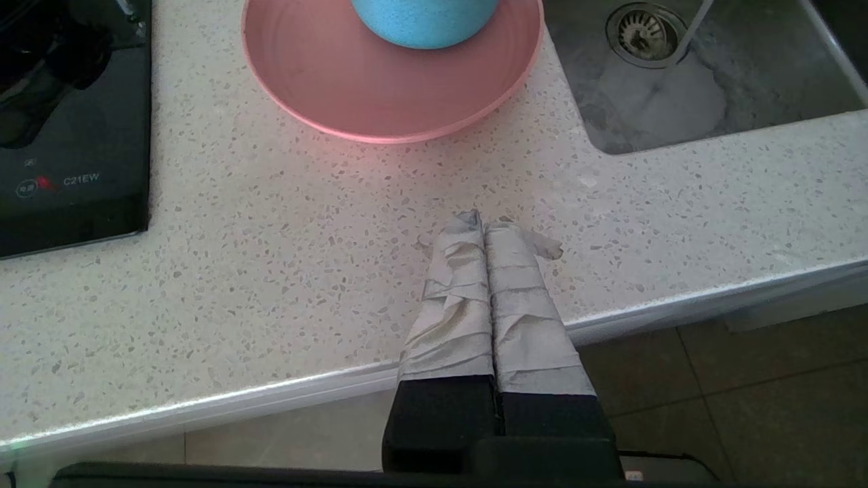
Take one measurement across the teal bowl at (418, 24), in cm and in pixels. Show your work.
Actual span: about 7.8 cm
Endpoints: (365, 24), (484, 24)
Span in the image = 484 - 365 = 119 px
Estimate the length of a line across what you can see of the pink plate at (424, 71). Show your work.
Actual span: about 16.5 cm
Endpoints: (253, 71), (529, 71)
Span in the image = 529 - 253 = 276 px
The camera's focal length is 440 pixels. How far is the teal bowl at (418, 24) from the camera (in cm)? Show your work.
Distance from the camera = focal length * actual span / span in the image = 440 * 7.8 / 119 = 28.8 cm
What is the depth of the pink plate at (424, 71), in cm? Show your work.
Distance from the camera = focal length * actual span / span in the image = 440 * 16.5 / 276 = 26.3 cm
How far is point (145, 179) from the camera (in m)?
0.277
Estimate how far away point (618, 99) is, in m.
0.300
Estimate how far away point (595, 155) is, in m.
0.284
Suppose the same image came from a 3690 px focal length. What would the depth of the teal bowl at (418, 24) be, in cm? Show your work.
Distance from the camera = focal length * actual span / span in the image = 3690 * 7.8 / 119 = 241.9 cm
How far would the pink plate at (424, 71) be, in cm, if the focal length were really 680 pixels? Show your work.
Distance from the camera = focal length * actual span / span in the image = 680 * 16.5 / 276 = 40.7 cm
